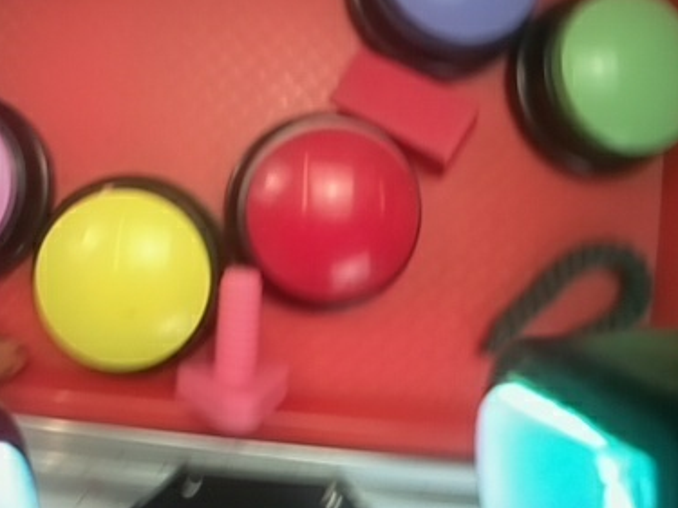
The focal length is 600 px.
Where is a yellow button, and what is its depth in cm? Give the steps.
Position in the image: (122, 259)
Opposite edges: (59, 343), (187, 215)
Span in pixels = sqrt((187 - 59)^2 + (343 - 215)^2) = 181 px
Physical span ≈ 7.5 cm
Distance from the camera = focal length * physical span / span in pixels = 600 * 7.5 / 181 = 24.9 cm
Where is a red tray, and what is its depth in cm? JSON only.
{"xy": [154, 64], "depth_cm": 27.0}
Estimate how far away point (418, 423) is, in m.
0.268
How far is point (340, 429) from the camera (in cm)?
26.4
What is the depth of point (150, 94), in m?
0.269
